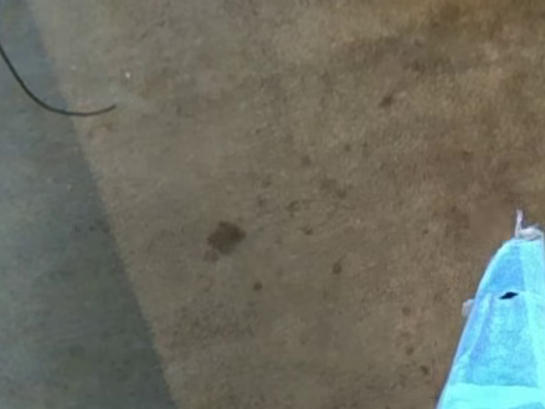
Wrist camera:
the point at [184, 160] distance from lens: 559 mm
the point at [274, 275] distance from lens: 547 mm
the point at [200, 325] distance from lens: 561 mm
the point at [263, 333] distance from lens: 550 mm
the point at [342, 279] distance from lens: 535 mm
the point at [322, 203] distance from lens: 536 mm
